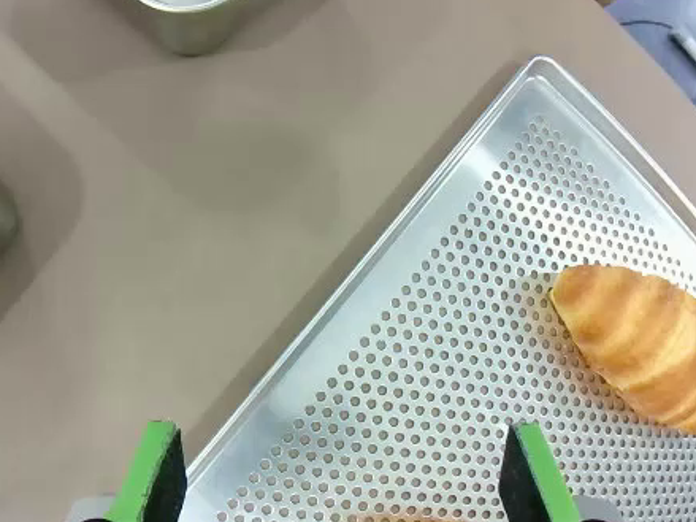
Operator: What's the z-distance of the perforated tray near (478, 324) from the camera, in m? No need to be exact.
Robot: ~0.28 m
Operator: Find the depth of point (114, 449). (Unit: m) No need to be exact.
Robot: ~0.24 m
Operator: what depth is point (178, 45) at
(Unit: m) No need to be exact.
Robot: ~0.26 m
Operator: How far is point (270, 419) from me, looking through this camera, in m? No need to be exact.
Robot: ~0.25 m
